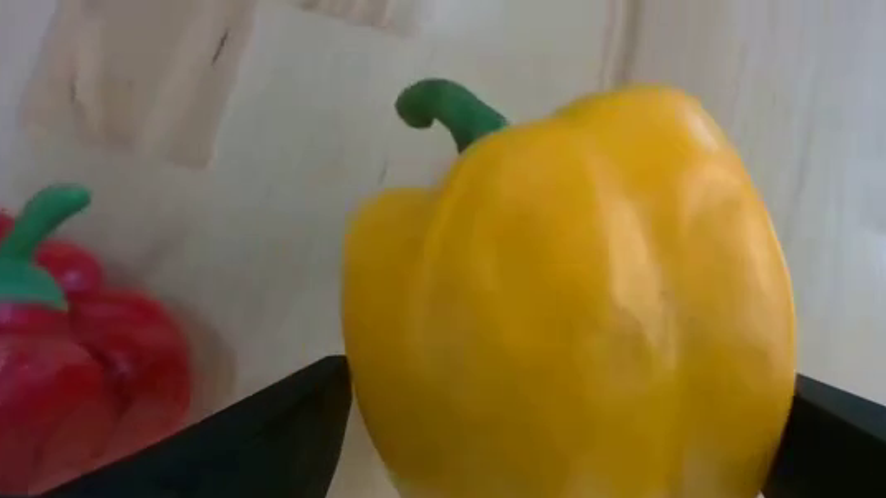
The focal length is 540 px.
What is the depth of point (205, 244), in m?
0.129
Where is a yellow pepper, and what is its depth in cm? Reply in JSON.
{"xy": [571, 330], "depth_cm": 7.0}
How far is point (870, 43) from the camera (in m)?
0.172
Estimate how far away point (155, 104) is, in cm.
13.1
